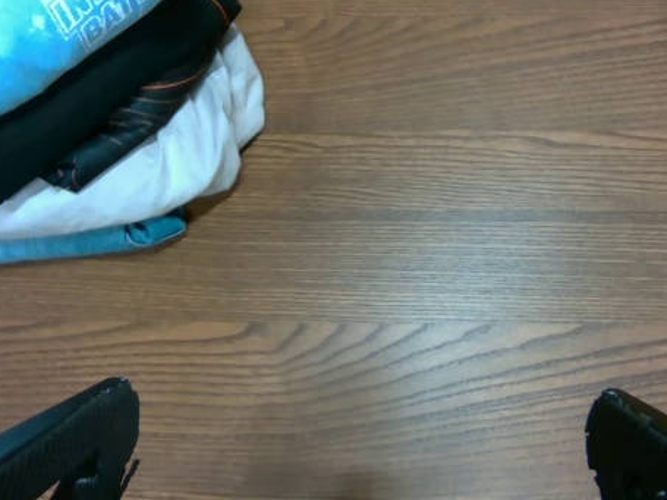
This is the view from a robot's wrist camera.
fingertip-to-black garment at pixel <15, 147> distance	29.9 centimetres.
